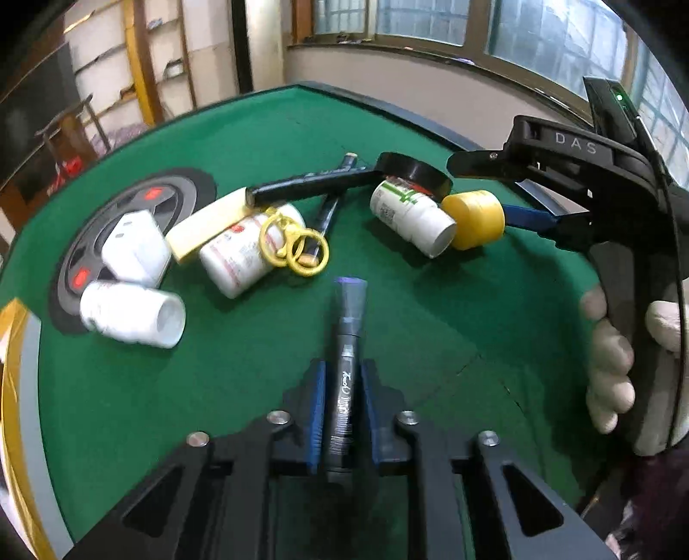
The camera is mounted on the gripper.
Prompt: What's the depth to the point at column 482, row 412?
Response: Its depth is about 11.7 centimetres.

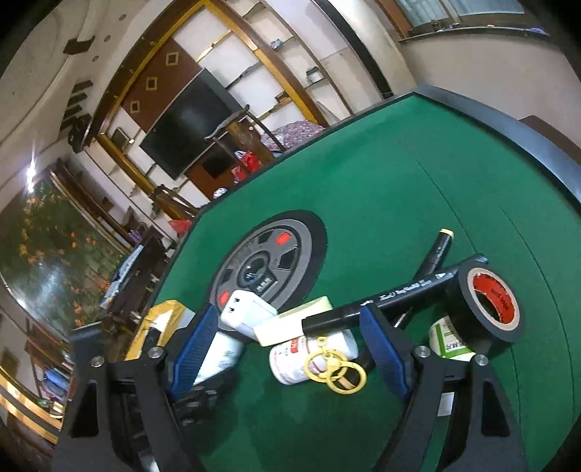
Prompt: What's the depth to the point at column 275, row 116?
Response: Its depth is about 193.4 centimetres.

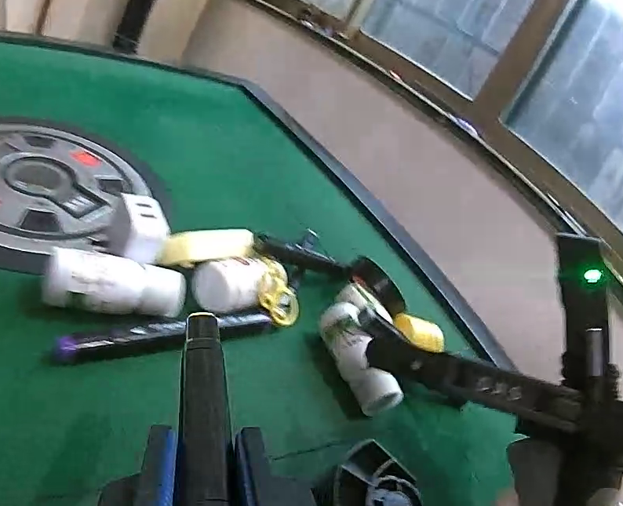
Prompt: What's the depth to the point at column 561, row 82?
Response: Its depth is about 118.5 centimetres.

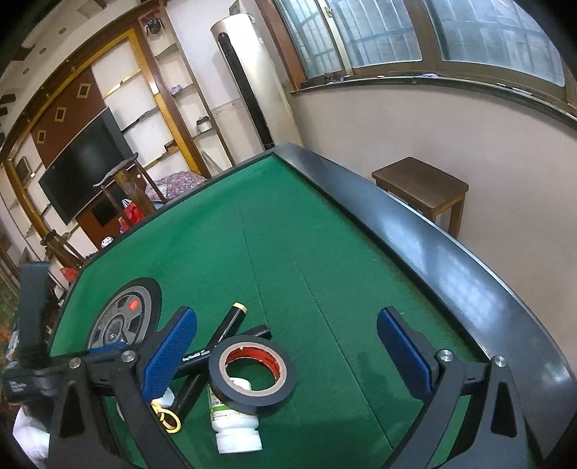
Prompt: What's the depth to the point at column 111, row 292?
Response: Its depth is about 34.7 centimetres.

